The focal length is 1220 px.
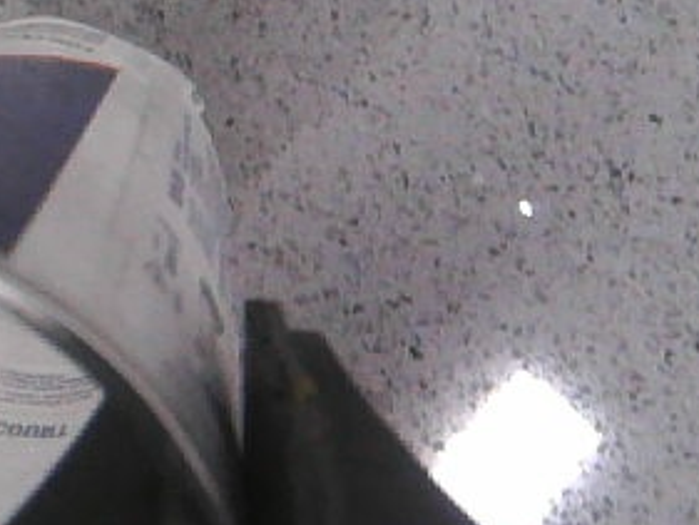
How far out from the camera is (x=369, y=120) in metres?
0.314

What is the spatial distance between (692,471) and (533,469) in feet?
0.123

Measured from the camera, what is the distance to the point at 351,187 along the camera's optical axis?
1.024 feet

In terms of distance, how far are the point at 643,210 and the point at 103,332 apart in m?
0.243

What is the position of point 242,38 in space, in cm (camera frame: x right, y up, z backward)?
(-2.8, 5.8, -31.4)

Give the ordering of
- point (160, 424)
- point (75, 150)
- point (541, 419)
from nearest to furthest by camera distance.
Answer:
1. point (160, 424)
2. point (75, 150)
3. point (541, 419)

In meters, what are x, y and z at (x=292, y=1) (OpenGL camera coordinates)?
(-0.015, 0.068, -0.316)

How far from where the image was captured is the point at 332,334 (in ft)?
1.011

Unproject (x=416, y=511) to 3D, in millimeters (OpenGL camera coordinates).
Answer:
(4, -17, -87)

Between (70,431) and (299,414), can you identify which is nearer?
(299,414)

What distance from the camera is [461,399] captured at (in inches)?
12.14

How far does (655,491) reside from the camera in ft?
1.014

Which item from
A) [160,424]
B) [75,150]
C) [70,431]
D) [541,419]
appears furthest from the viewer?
[541,419]

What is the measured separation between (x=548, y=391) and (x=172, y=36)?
13.0cm

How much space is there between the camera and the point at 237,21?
1.032 ft

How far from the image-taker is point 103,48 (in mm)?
216

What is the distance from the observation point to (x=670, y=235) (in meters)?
0.316

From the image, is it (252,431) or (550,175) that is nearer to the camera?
(252,431)

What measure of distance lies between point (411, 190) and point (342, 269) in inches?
1.06

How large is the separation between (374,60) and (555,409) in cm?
9.7

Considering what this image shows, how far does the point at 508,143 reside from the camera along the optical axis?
316 millimetres

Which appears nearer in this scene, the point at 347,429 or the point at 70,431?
the point at 347,429
